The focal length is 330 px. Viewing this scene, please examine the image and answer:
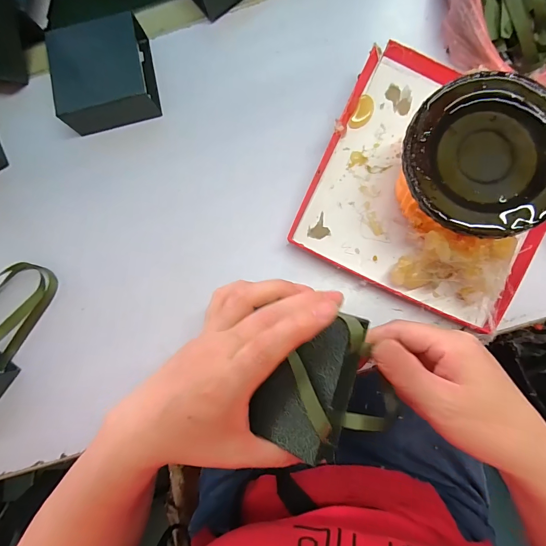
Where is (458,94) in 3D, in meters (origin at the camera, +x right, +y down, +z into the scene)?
(0.133, -0.127, 0.233)

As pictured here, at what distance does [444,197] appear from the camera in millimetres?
229

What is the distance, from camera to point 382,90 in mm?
310

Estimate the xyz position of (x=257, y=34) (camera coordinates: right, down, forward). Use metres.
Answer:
(-0.015, -0.267, 0.383)

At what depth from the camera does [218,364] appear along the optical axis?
0.656ft

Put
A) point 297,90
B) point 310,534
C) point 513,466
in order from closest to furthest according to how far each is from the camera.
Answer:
point 513,466 < point 310,534 < point 297,90

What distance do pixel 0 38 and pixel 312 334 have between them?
43.3 cm

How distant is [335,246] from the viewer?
0.307 metres

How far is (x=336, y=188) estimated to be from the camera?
311 millimetres

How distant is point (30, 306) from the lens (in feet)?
1.072

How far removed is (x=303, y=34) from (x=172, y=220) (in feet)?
0.974

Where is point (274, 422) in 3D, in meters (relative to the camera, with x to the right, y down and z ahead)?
(0.002, 0.098, 0.216)

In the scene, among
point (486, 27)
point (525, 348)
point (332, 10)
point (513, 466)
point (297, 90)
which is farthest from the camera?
point (525, 348)

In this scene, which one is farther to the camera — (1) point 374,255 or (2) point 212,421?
(1) point 374,255

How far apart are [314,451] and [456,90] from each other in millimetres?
262

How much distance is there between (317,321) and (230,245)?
380 mm

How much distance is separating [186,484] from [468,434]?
519mm

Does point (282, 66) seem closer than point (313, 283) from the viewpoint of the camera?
No

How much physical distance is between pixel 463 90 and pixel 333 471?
35.7 centimetres

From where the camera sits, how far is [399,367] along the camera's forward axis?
0.201 m

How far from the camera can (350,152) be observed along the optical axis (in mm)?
311

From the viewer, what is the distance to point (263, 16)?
1.227 feet

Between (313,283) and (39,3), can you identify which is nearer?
(313,283)
